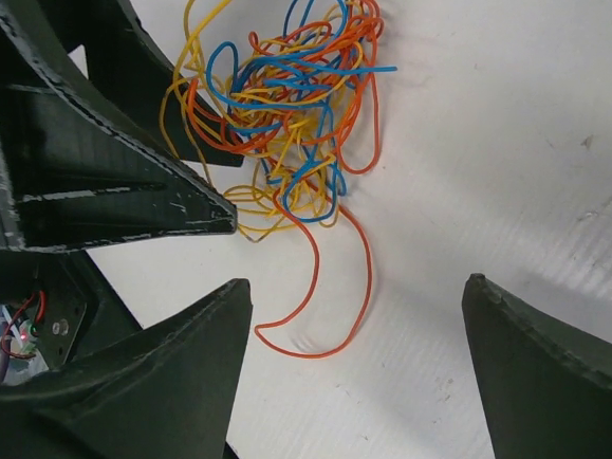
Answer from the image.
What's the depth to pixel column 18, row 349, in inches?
It's roughly 16.8 inches from the lens.
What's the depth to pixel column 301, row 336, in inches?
It's roughly 9.7 inches from the lens.
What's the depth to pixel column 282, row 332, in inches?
It's roughly 10.0 inches from the lens.
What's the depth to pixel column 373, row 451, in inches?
It's roughly 8.4 inches from the lens.
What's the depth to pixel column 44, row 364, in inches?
It's roughly 16.2 inches from the lens.
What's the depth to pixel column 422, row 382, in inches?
It's roughly 7.9 inches from the lens.
